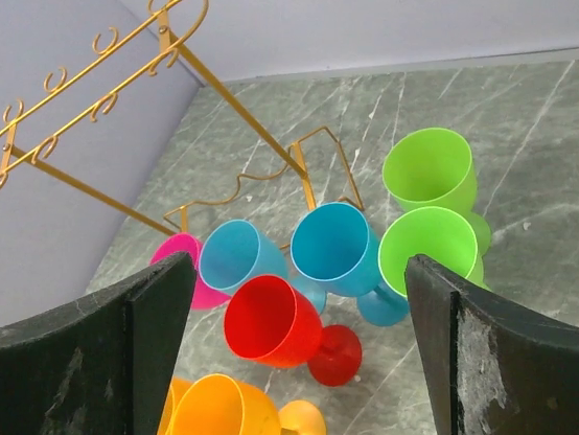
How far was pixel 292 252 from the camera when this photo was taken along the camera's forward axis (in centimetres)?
40.7

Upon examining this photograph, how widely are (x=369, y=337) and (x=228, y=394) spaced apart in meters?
0.180

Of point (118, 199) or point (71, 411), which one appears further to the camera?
point (118, 199)

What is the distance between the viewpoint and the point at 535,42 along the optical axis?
555 mm

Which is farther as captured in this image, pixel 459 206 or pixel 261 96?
pixel 261 96

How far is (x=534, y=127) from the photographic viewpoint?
0.506 meters

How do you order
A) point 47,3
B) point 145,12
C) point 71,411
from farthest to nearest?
point 145,12, point 47,3, point 71,411

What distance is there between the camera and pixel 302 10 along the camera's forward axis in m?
0.687

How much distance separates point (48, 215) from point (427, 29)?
29.81 inches

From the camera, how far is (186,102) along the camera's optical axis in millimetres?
1012

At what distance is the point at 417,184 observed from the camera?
0.430m

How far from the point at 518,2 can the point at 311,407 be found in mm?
581

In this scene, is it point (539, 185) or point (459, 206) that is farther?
point (539, 185)

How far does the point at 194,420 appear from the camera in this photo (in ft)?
1.328

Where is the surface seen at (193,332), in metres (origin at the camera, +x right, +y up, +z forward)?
(-0.148, -0.178, 0.652)

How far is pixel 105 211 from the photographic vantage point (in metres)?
0.892

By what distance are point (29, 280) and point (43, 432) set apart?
0.856 m

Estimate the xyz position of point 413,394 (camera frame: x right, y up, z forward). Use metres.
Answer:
(0.135, -0.193, 0.442)

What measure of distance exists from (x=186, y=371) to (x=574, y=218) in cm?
55.4

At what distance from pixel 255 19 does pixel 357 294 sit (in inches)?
22.63

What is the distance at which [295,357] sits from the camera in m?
0.389

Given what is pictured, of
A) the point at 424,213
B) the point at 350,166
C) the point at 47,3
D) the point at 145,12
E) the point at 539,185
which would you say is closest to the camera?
the point at 424,213

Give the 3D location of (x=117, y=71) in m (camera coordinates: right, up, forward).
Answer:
(-0.360, 0.306, 0.874)
